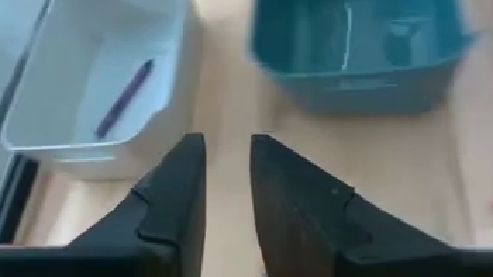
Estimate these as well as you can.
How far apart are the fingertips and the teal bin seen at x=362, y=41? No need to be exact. Estimated at 308 mm.
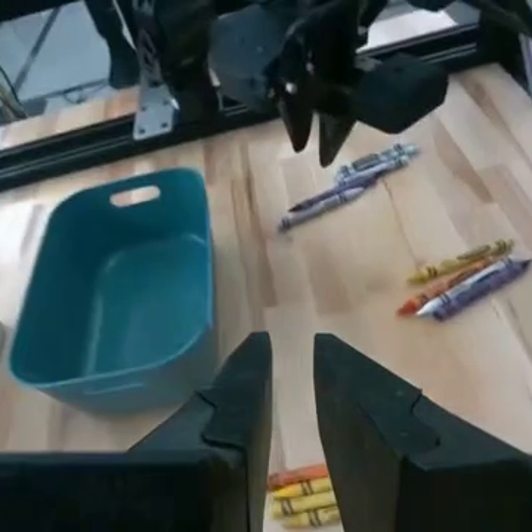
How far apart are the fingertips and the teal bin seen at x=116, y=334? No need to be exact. Estimated at 337 mm.
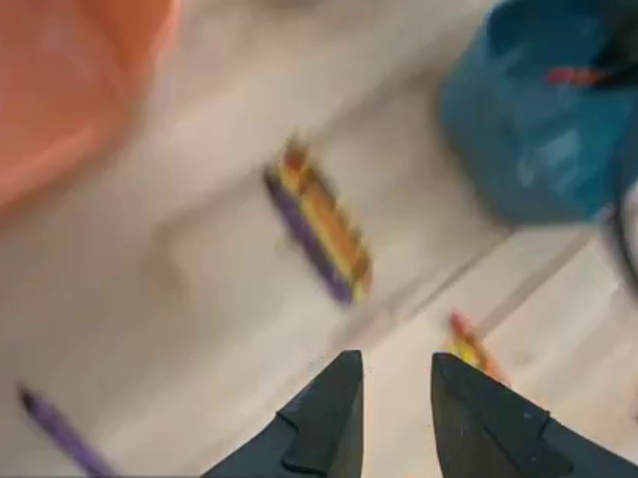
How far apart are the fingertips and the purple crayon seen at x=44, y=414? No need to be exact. Estimated at 220 mm.
